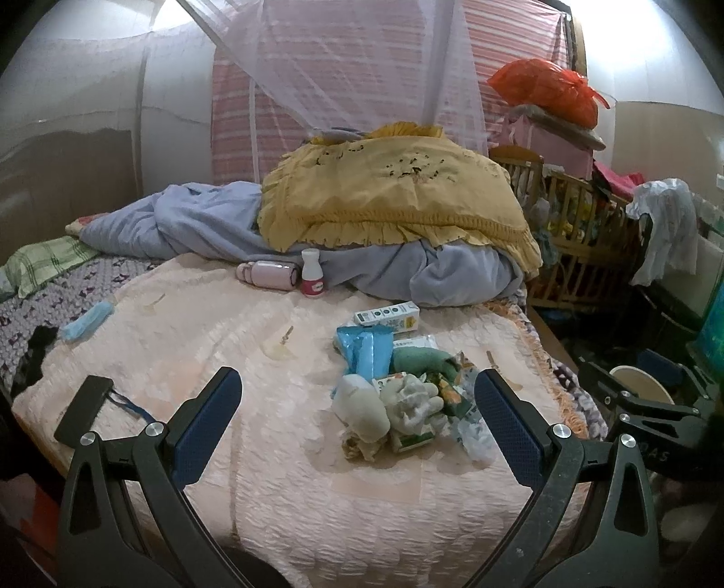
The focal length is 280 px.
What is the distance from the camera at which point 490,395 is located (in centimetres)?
9.8

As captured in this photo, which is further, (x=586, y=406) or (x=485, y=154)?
(x=485, y=154)

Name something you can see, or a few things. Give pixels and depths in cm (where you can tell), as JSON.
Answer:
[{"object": "white carton", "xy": [387, 314], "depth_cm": 50.0}, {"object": "blue face mask", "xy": [86, 321]}, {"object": "small white bottle", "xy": [312, 273], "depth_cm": 62.6}, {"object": "blue wrapper", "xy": [366, 353], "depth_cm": 41.0}, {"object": "pink flask", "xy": [271, 273], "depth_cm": 63.8}, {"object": "pink bedspread", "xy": [271, 452], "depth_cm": 29.2}]

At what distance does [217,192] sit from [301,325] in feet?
2.54

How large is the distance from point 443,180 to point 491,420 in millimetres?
578

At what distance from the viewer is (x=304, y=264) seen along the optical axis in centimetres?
61.8

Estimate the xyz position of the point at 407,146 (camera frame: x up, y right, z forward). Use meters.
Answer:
(0.370, 0.122, 0.615)

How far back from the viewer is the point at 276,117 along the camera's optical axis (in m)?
1.29

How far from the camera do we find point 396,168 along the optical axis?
0.59 meters

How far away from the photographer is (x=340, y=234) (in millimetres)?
611

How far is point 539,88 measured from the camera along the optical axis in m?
0.80

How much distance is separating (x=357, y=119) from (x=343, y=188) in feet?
0.79

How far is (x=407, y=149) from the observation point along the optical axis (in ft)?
2.00

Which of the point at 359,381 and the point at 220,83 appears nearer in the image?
the point at 359,381

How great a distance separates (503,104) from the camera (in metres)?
1.25

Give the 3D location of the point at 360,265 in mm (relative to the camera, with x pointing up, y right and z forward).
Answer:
(65, 6, 599)

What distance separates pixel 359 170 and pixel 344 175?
0.04 meters

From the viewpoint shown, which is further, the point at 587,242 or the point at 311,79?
the point at 587,242
